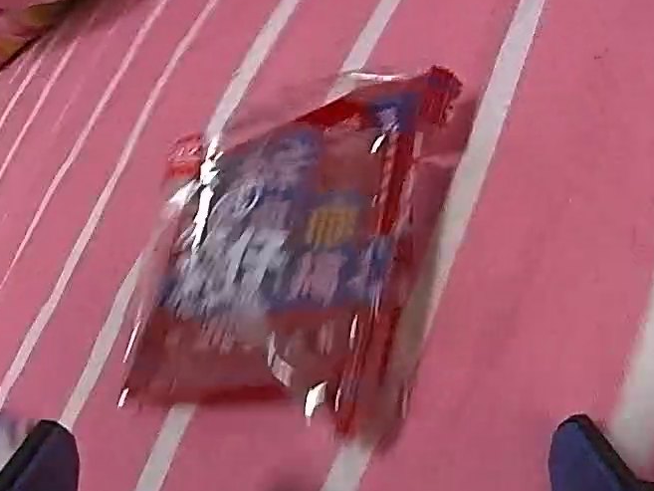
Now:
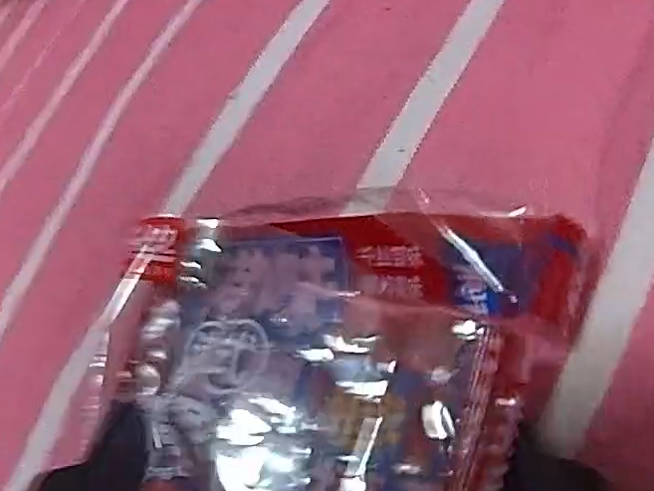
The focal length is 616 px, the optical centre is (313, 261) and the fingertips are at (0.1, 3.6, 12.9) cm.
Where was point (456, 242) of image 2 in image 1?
[376, 101]
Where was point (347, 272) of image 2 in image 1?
[317, 148]
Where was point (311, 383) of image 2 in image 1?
[294, 213]
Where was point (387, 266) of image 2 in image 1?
[341, 135]
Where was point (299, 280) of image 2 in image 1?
[286, 162]
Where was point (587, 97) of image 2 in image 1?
[467, 19]
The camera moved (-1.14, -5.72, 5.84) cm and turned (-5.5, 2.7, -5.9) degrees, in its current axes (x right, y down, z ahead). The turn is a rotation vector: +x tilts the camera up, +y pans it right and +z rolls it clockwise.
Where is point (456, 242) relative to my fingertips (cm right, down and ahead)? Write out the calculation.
In image 1: (376, 101)
Lens distortion: small
Without the rotation = (376, 101) rotated by (5.5, -2.7, 5.9) degrees = (368, 43)
Shift in y = 43 - 242 = -199 px
Pixels from centre = 43 - 261 = -218 px
Depth = (focal length * move down - pixels from centre * move ahead) / shift = (616 * (-5.72) - (-218) * 5.84) / (-199) = (-3523.52 - (-1273.12)) / (-199) = -2250.4 / (-199) = 11.3 cm
Right of the camera = (x - centre x) * depth / focal length = (456 - 313) * 11.3 / 616 = 2.6 cm
Down from the camera = (y - centre y) * depth / focal length = (242 - 261) * 11.3 / 616 = -0.3 cm
Offset = (right, down, depth) - fingertips = (2.6, -0.3, 11.3) - (0.1, 3.6, 12.9) = (2.5, -3.9, -1.6) cm
Would closing now pinch that exact spot? no
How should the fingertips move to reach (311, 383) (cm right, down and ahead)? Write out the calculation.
In image 1: (294, 213)
Lens distortion: small
Without the rotation = (294, 213) rotated by (5.5, -2.7, 5.9) degrees = (273, 150)
Shift in y = 150 - 383 = -233 px
Pixels from centre = 150 - 261 = -111 px
Depth = (focal length * move down - pixels from centre * move ahead) / shift = (616 * (-5.72) - (-111) * 5.84) / (-233) = (-3523.52 - (-648.24)) / (-233) = -2875.28 / (-233) = 12.3 cm
Right of the camera = (x - centre x) * depth / focal length = (311 - 313) * 12.3 / 616 = 0.0 cm
Down from the camera = (y - centre y) * depth / focal length = (383 - 261) * 12.3 / 616 = 2.4 cm
Offset = (right, down, depth) - fingertips = (0.0, 2.4, 12.3) - (0.1, 3.6, 12.9) = (-0.1, -1.2, -0.6) cm
Would closing now pinch that exact spot? maybe
